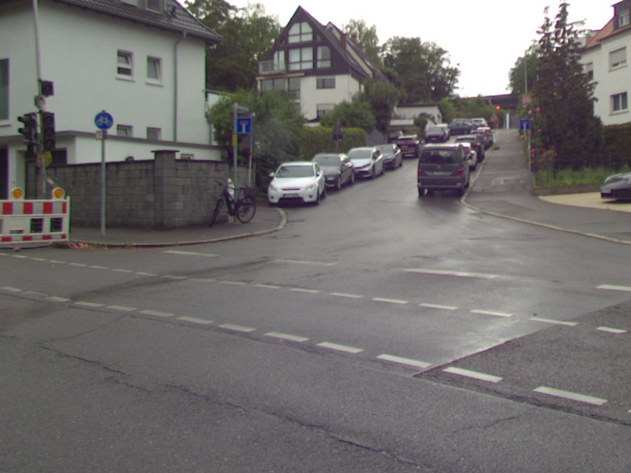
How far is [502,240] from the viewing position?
14.1 m

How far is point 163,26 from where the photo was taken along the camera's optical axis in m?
28.9

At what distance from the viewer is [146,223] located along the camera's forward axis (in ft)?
60.3

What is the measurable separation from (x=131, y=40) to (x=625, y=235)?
21.4 m

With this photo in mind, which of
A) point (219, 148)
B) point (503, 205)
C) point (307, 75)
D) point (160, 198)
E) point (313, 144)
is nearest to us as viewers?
point (160, 198)

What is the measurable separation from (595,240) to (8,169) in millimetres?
19732

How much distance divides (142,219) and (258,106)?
1024 centimetres

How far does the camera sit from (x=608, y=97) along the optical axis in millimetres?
43784

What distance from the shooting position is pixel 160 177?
17.9 meters

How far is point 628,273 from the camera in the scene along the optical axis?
9.08m

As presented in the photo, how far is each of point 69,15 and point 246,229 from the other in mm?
12847

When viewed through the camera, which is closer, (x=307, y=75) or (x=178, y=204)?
(x=178, y=204)

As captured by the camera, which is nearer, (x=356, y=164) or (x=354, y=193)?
(x=354, y=193)

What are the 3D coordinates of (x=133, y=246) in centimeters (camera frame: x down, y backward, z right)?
(16, -1559, -384)

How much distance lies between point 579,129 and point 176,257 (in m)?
22.3

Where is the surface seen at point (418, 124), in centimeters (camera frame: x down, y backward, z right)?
(-1204, -7560, 1139)

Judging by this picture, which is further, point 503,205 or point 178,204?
point 503,205

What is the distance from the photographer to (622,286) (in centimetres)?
819

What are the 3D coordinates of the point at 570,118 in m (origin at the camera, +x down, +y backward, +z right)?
(-5.03, -29.54, 11.28)

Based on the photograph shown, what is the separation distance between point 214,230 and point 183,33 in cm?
1419

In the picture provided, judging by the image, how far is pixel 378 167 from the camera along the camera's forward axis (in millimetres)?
36818

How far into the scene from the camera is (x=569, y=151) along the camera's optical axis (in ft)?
96.0

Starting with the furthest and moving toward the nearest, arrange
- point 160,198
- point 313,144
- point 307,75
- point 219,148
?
point 307,75 → point 313,144 → point 219,148 → point 160,198
